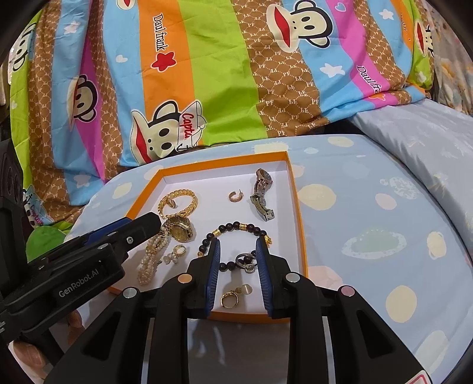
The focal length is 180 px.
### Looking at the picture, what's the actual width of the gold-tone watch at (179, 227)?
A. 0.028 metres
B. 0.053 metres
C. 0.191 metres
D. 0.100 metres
A

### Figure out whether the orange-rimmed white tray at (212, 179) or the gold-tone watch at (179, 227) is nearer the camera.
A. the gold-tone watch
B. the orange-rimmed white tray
A

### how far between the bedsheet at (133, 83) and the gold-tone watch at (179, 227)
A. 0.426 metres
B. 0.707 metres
A

